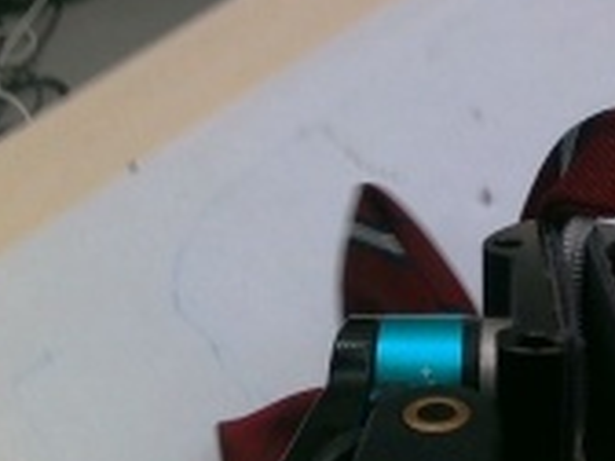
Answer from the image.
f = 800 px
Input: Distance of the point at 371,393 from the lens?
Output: 0.084m
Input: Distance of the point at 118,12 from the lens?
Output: 1.383m
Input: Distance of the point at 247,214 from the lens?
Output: 0.269m
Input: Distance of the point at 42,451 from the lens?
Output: 0.246m
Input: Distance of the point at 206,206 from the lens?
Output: 0.275m
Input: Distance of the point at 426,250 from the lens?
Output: 0.240m
